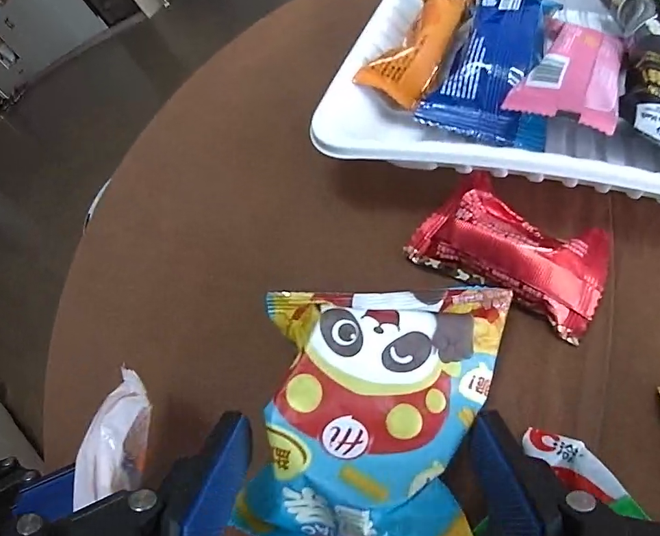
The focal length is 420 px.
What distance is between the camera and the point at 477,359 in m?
0.105

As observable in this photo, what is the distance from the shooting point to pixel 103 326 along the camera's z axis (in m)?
0.209

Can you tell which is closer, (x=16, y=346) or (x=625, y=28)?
(x=625, y=28)

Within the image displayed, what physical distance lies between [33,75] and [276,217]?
4.665 m

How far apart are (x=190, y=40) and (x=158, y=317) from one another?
1.940 meters

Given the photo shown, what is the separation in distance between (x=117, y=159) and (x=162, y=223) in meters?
1.454

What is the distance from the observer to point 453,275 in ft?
0.477

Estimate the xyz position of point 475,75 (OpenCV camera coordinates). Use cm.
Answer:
(6.3, -8.8, 16.7)

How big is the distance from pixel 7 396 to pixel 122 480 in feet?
5.360

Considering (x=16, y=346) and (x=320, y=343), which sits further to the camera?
(x=16, y=346)

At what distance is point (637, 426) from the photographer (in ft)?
0.319

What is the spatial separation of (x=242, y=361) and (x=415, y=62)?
0.158m

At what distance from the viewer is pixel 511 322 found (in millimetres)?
130

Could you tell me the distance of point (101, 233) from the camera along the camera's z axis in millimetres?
255

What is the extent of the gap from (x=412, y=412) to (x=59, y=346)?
0.749 feet

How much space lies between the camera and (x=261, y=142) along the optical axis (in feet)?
0.750

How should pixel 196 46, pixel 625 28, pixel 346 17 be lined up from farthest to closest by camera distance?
pixel 196 46, pixel 346 17, pixel 625 28

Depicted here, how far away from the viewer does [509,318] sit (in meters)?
0.131

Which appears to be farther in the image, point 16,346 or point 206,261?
point 16,346

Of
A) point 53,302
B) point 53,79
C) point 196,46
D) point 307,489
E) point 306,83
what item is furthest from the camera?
point 53,79

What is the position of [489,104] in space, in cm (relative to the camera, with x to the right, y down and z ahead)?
(6.7, -7.2, 16.2)

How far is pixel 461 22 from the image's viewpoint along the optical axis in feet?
0.646

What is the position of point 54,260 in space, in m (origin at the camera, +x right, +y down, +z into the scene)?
(-1.056, -0.056, 1.359)
